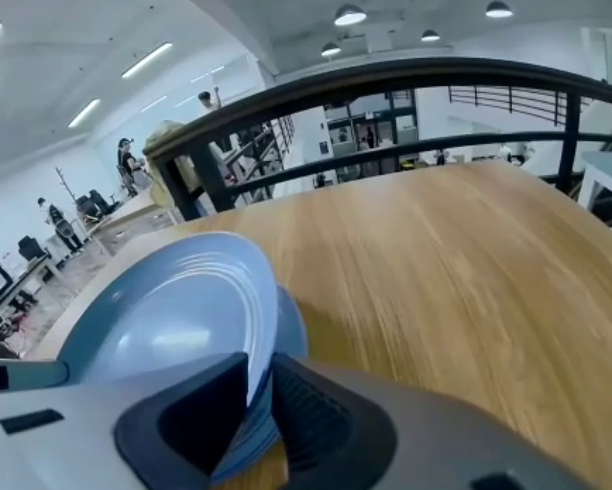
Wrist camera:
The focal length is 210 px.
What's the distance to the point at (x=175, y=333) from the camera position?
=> 15 centimeters
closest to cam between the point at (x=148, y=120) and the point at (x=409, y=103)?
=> the point at (x=148, y=120)
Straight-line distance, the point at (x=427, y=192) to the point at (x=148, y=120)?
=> 592 centimeters
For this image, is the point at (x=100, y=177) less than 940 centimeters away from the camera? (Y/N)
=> Y
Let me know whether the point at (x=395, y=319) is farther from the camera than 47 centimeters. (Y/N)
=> N
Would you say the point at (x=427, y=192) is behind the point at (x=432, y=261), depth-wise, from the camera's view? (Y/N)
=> Y
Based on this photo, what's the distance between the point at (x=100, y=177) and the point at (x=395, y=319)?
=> 713 centimeters
